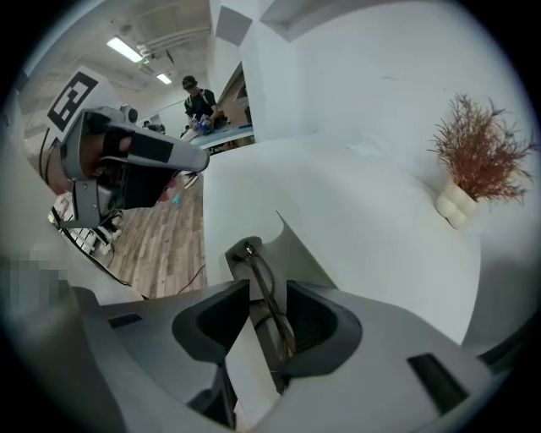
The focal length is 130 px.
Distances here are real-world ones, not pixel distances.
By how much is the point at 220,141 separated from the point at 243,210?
114.8cm

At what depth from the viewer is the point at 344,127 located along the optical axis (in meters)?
0.44

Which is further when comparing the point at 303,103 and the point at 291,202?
the point at 303,103

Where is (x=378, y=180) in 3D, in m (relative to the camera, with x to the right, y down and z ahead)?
(0.275, -0.094, 0.259)

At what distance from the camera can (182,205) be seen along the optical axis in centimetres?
158.4

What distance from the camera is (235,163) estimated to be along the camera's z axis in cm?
39.5

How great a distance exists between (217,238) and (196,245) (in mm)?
1102

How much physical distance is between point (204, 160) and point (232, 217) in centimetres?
12.4

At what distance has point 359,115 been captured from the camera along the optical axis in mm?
348

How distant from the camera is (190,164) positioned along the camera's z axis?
10.3 cm

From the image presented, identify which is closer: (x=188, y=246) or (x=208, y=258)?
(x=208, y=258)

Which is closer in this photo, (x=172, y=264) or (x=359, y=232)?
(x=359, y=232)

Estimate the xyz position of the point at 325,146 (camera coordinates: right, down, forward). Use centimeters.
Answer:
(22.2, -27.9, 43.9)

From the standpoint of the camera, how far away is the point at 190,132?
1.28 meters

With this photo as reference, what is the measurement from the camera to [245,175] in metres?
0.33

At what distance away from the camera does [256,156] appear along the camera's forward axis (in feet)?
1.37

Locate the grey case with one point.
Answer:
(240, 253)

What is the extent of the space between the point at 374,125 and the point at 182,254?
5.050 ft
